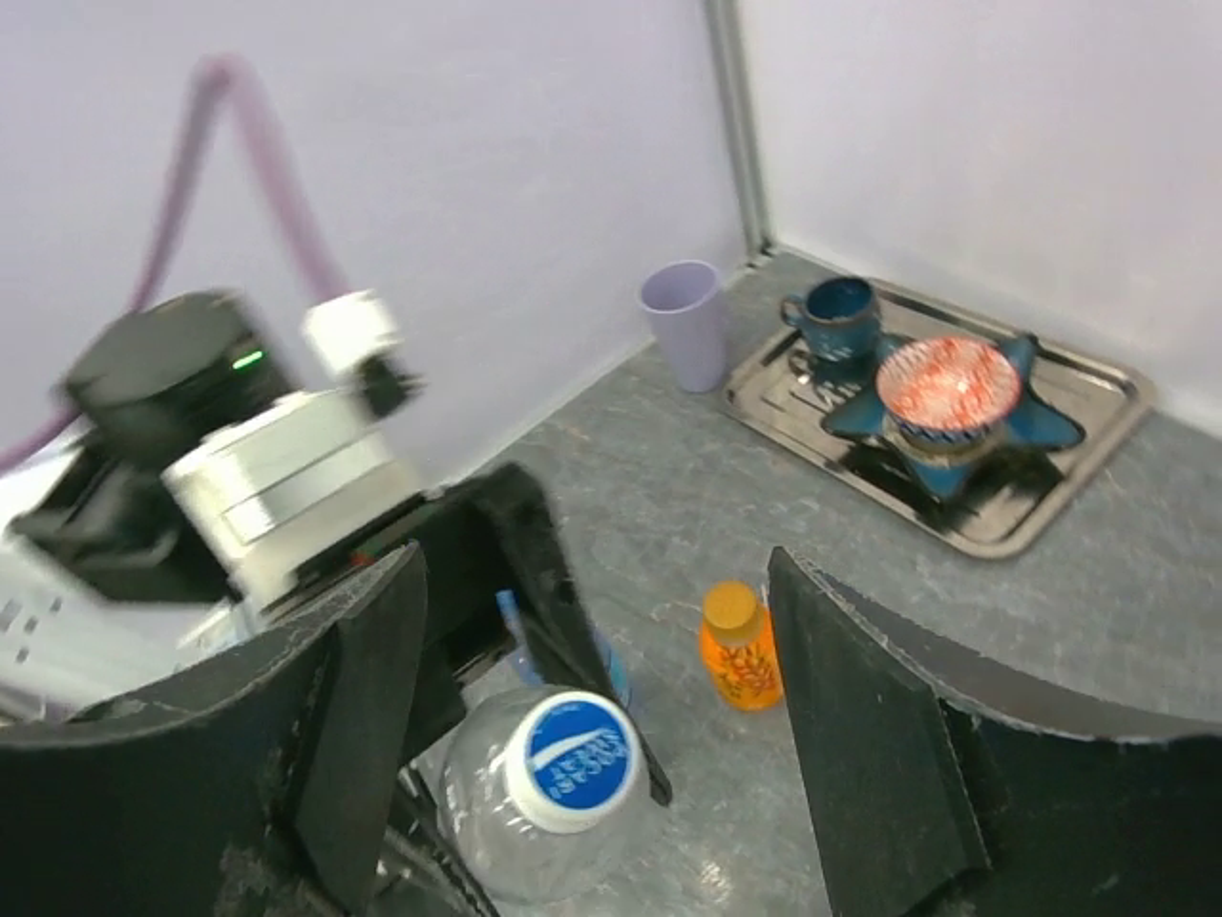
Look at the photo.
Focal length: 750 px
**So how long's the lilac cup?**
It measures roughly 5.5 in.

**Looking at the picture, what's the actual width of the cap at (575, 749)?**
1.3 in

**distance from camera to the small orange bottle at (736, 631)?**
Looks like 20.4 in.

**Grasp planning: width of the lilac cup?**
3.1 in

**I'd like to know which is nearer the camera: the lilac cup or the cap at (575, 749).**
The cap, I think.

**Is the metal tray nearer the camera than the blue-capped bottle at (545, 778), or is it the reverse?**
Closer: the blue-capped bottle

